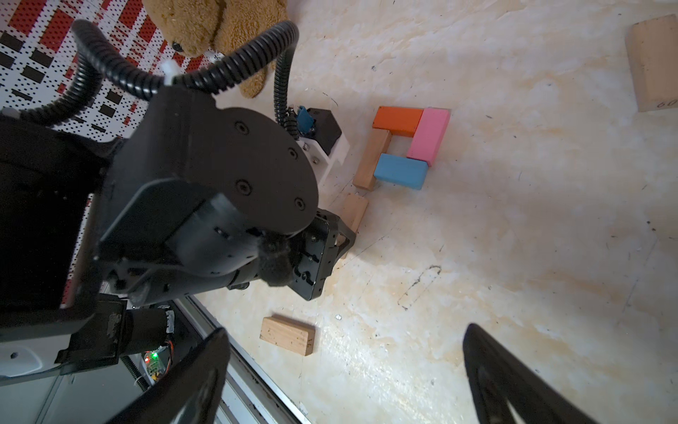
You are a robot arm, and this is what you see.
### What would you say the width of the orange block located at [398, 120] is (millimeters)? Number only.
33

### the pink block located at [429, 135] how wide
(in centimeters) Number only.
3

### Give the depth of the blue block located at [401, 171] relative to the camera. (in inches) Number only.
11

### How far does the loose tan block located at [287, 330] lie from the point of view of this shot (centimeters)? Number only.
29

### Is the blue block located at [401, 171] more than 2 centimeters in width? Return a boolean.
true

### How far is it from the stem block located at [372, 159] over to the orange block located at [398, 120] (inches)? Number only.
2

